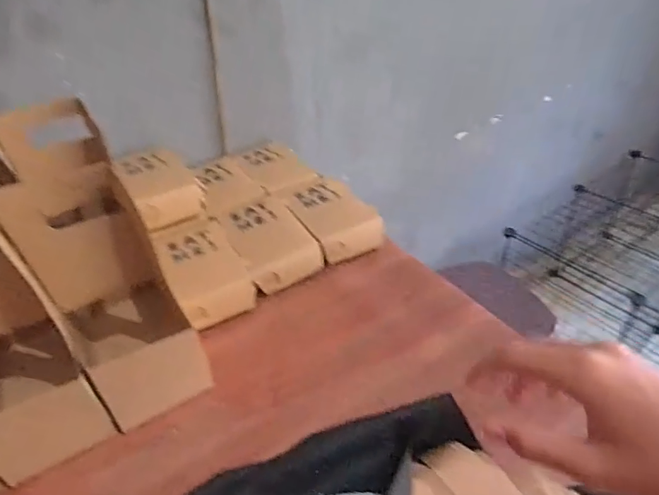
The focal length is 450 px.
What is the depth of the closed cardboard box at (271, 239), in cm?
59.7
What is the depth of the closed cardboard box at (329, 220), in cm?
62.6
